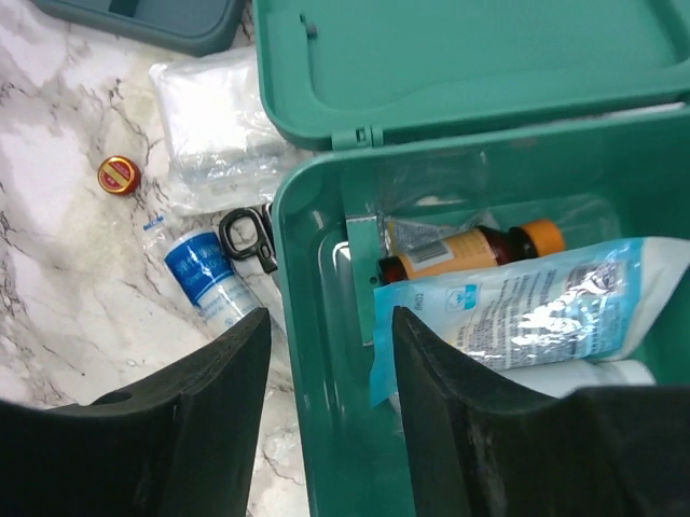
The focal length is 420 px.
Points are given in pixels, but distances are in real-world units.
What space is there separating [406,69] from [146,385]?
0.174m

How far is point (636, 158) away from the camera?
0.206m

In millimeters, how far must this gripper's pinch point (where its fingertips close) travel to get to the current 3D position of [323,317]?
126

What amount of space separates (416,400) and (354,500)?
8.04 inches

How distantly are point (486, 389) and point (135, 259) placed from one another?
26.5 cm

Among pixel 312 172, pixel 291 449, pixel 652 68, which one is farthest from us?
pixel 291 449

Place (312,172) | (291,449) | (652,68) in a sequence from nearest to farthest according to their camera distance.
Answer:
(312,172), (652,68), (291,449)

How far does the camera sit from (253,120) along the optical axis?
0.874 feet

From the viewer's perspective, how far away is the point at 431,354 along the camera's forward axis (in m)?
0.098

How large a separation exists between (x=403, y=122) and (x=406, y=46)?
6.3 centimetres

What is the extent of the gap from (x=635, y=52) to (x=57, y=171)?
1.139 feet

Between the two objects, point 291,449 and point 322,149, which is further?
point 291,449

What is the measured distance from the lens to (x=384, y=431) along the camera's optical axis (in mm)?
269

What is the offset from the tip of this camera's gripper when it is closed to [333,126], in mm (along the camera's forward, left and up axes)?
(21, 0, 74)

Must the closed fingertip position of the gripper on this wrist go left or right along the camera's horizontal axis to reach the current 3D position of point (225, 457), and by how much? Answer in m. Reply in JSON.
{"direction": "left", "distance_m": 0.021}

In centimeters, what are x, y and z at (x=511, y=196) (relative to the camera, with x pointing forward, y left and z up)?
(26.2, -10.2, 4.0)

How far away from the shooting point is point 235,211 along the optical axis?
28.0cm

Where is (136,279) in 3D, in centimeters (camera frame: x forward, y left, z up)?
(27.9, 14.0, -1.2)

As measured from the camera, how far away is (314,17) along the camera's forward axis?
0.209 meters

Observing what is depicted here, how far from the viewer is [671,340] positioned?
9.73 inches

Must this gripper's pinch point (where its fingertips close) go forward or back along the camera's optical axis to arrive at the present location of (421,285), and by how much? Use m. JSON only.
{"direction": "forward", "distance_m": 0.049}

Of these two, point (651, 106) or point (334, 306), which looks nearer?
point (651, 106)

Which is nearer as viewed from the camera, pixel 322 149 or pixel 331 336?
pixel 322 149

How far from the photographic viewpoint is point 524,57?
19.7 cm

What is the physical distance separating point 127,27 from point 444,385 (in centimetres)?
30.7

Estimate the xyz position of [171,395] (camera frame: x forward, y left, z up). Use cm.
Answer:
(7.5, 3.1, -2.4)

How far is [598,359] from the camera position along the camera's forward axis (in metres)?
0.241
